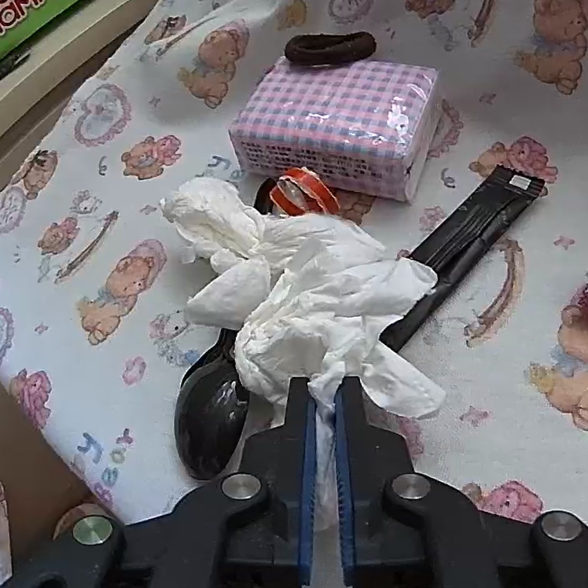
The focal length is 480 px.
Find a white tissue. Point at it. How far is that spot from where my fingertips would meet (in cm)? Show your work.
Where the fingertips would meet: pixel (327, 399), depth ≈ 12.9 cm
White tissue: pixel (313, 292), depth ≈ 12.9 cm
Ahead = object depth − fingertip depth = 12.9 − 12.9 = 0.0 cm
Right of the fingertips ≈ -0.4 cm
Down from the fingertips ≈ -3.0 cm
Total distance = √(ahead² + right² + down²) = √(0.0² + (-0.4)² + (-3.0)²) = 3.0 cm
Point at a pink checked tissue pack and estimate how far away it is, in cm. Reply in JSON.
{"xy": [361, 121], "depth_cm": 16.5}
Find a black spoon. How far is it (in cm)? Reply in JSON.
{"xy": [212, 405], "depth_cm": 13.0}
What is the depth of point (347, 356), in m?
0.118
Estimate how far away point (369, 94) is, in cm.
17.1
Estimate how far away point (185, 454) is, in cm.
12.9
